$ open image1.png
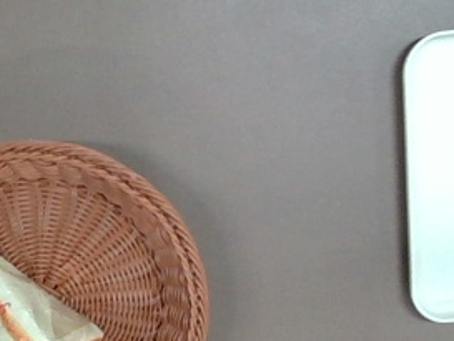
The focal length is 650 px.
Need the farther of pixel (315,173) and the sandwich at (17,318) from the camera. pixel (315,173)
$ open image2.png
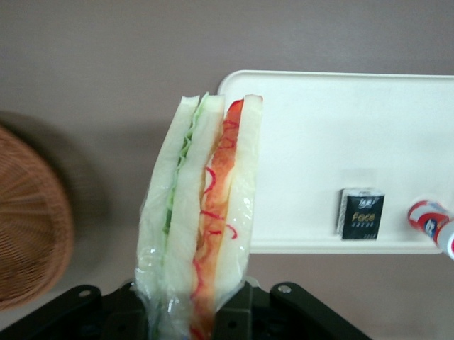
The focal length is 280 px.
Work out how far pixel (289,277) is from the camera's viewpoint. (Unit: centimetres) 45.6 centimetres
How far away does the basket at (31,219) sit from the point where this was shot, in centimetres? 40.4 centimetres
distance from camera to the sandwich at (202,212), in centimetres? 12.1 centimetres
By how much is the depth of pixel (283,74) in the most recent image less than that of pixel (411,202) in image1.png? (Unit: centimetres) 25.5 centimetres
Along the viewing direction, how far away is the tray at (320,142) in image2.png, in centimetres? 39.1 centimetres
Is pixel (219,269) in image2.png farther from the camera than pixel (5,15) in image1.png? no
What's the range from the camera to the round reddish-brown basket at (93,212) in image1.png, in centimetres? 56.0 centimetres
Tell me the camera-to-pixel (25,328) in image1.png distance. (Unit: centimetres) 46.7 centimetres
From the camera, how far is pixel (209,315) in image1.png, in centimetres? 60.3 centimetres
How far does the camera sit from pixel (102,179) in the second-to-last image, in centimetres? 52.5 centimetres
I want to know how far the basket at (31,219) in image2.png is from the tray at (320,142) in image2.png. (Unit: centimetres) 43.6 centimetres
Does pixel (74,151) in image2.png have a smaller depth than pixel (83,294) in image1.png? yes
